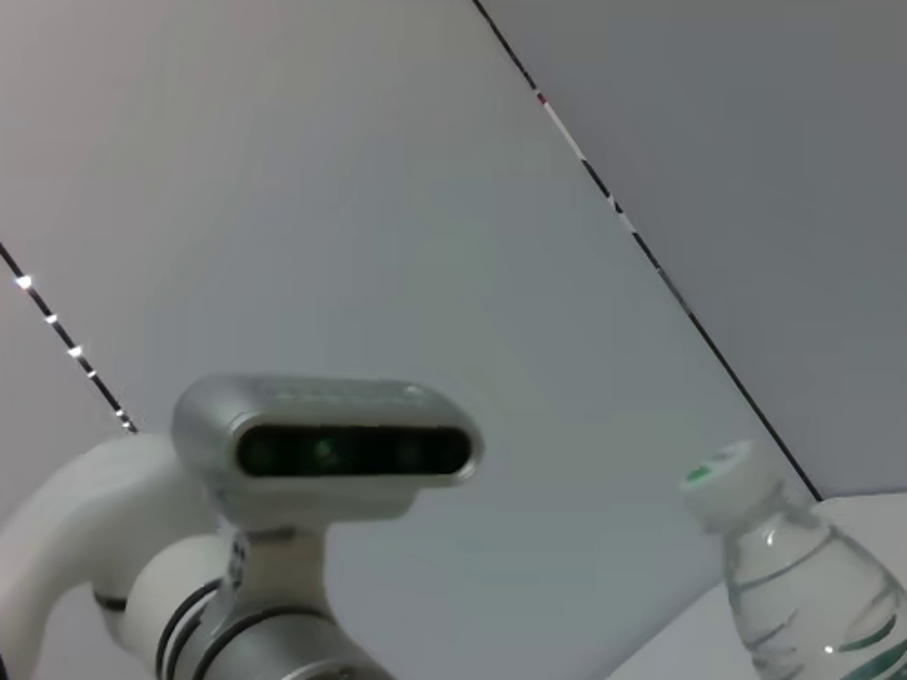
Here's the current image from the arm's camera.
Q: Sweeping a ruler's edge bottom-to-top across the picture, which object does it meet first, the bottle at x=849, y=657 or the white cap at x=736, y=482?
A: The bottle.
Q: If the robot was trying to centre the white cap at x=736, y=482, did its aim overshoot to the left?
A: Yes.
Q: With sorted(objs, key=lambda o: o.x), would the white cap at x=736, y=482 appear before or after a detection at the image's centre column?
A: After.
